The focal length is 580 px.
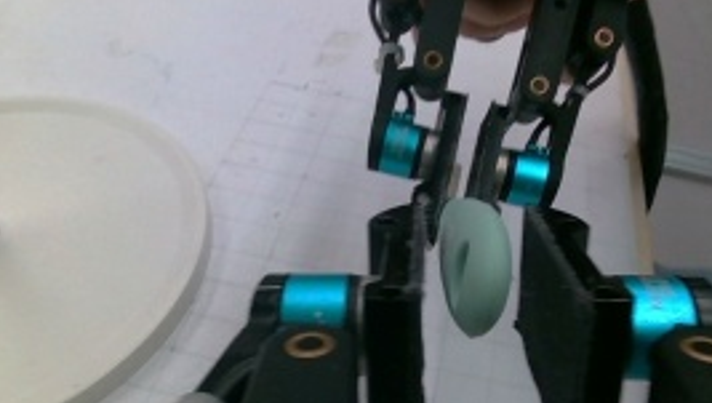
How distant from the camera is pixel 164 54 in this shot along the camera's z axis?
41.0cm

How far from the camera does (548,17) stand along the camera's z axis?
155mm

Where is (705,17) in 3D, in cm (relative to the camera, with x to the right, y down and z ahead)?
(107.5, -56.9, 169.6)

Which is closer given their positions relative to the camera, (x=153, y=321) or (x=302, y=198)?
(x=153, y=321)

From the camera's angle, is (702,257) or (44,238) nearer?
(44,238)

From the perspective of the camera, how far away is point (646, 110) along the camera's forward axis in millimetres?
370

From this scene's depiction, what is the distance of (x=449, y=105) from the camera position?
0.161 meters

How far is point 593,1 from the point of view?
15.4 cm

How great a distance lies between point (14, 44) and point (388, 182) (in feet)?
0.887

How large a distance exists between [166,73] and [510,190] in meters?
0.302

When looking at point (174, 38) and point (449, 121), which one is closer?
point (449, 121)

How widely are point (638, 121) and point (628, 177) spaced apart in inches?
2.29

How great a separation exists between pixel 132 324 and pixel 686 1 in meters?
2.008

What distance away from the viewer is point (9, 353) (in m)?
0.251

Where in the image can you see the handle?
(476,268)

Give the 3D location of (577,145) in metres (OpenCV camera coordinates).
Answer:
(0.145, -0.037, 0.367)

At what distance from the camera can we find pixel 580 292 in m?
0.075

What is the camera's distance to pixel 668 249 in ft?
3.606
